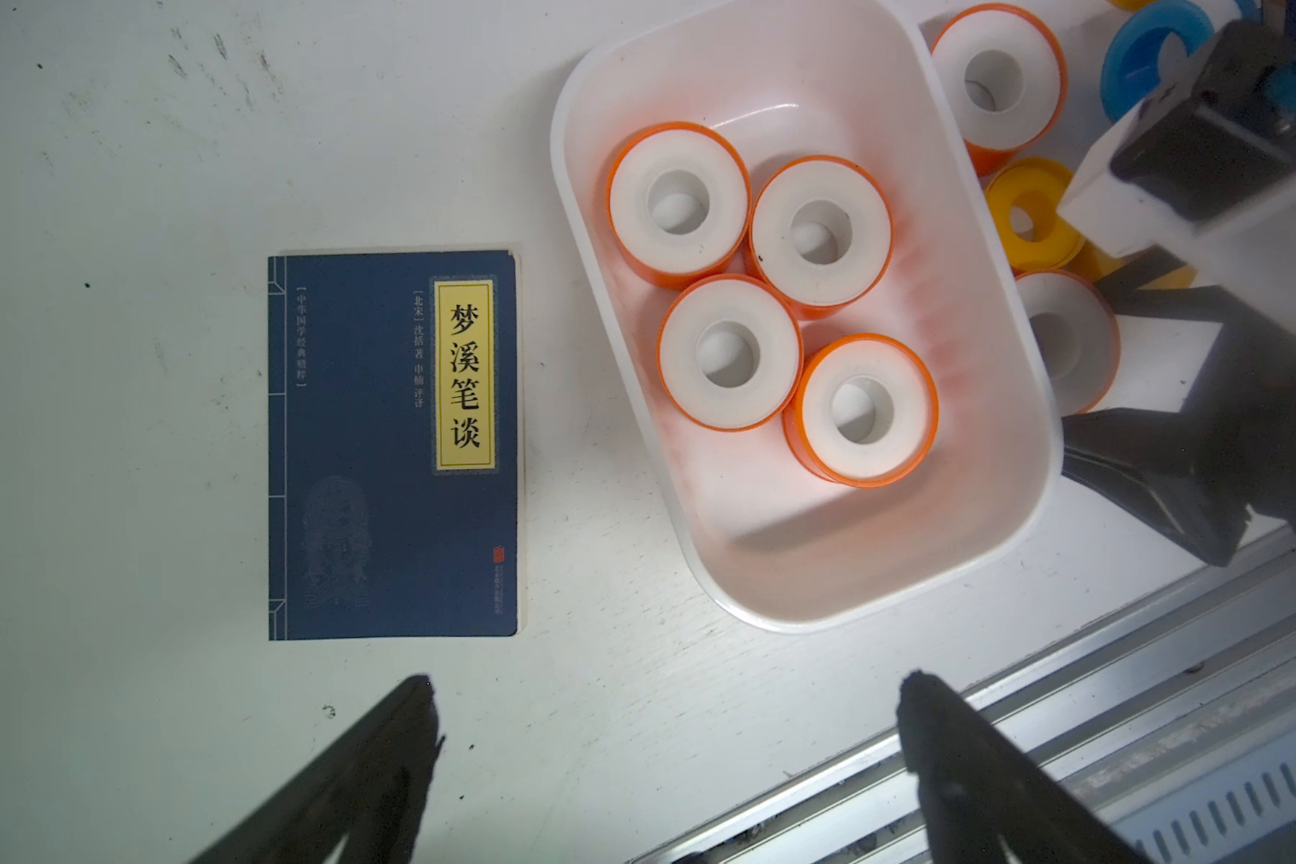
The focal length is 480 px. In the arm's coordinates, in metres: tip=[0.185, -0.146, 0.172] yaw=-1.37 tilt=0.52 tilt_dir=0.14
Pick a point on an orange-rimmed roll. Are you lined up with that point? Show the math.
Orange-rimmed roll: pixel (679, 175)
Going straight down, the gripper lands at: (675, 545)
Error right in the image ≈ 0.003 m
Error up in the image ≈ 0.174 m
Image right, in the arm's axes = (cos(yaw), sin(yaw)) = (cos(-1.37), sin(-1.37)) = (0.199, -0.980)
Image up, in the arm's axes = (-sin(yaw), cos(yaw)) = (0.980, 0.199)
Move = error right × image right + error up × image up = 0.003 × (0.199, -0.980) + 0.174 × (0.980, 0.199) = (0.171, 0.032) m
Target = tip + move = (0.185, -0.146) + (0.171, 0.032) = (0.356, -0.114) m
Length of the move = √(0.171² + 0.032²) = 0.174 m
Lined up (within 0.02 m)? 0.174 ≥ 0.02, so no
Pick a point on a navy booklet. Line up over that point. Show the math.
Navy booklet: pixel (396, 400)
Going straight down, the gripper lands at: (675, 545)
Error right in the image ≈ -0.143 m
Error up in the image ≈ 0.072 m
Image right, in the arm's axes = (cos(yaw), sin(yaw)) = (cos(-1.37), sin(-1.37)) = (0.199, -0.980)
Image up, in the arm's axes = (-sin(yaw), cos(yaw)) = (0.980, 0.199)
Move = error right × image right + error up × image up = -0.143 × (0.199, -0.980) + 0.072 × (0.980, 0.199) = (0.042, 0.154) m
Target = tip + move = (0.185, -0.146) + (0.042, 0.154) = (0.227, 0.008) m
Length of the move = √(0.042² + 0.154²) = 0.160 m
Lined up before moving (within 0.02 m)? 0.160 ≥ 0.02, so no
